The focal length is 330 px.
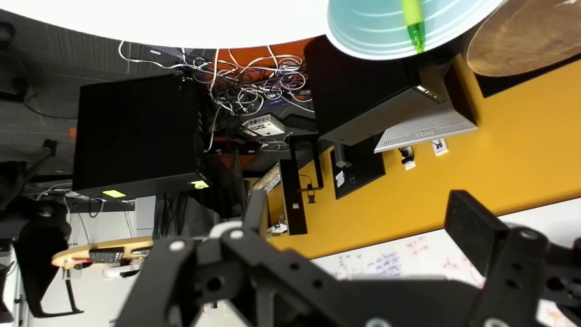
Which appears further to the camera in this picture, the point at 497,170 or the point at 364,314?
the point at 497,170

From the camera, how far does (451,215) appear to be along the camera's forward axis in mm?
155

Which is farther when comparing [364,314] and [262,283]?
[262,283]

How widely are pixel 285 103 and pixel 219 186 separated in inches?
26.21

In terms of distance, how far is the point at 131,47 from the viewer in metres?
1.343

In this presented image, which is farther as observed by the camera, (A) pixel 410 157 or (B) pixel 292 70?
(A) pixel 410 157

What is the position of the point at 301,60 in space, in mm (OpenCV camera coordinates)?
(35, -461, 1478)

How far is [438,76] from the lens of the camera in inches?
50.50

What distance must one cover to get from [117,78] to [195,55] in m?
0.442

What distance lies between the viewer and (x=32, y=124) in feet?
5.921

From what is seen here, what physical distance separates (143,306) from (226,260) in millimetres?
32

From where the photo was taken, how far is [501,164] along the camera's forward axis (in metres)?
1.419

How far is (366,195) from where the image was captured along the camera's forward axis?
2.140 meters

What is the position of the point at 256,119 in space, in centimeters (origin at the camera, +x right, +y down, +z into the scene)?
(-21.0, -25.8, 191.4)

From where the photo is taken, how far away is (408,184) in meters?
1.850

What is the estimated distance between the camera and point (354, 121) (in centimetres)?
130.0

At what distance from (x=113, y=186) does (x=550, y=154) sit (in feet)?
5.797

